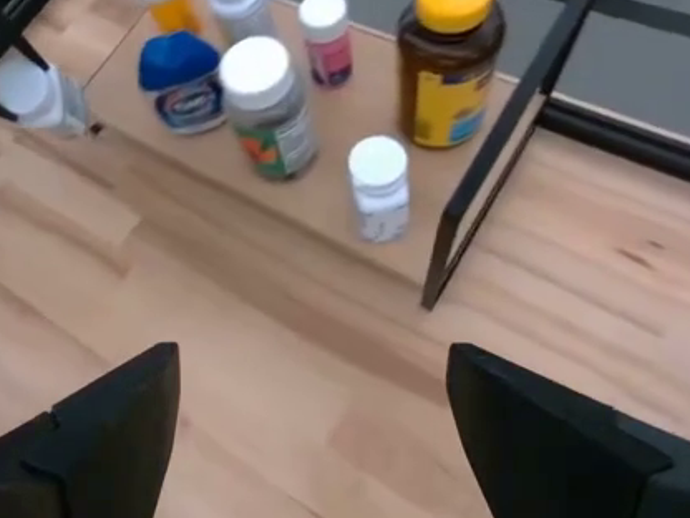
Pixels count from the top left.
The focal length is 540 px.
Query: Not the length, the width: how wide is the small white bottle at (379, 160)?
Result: 3.8 centimeters
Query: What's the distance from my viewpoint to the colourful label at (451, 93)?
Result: 37.7 centimeters
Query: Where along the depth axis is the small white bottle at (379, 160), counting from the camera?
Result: 36.3 centimeters
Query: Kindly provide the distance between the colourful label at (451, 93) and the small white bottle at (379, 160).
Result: 7.5 centimeters
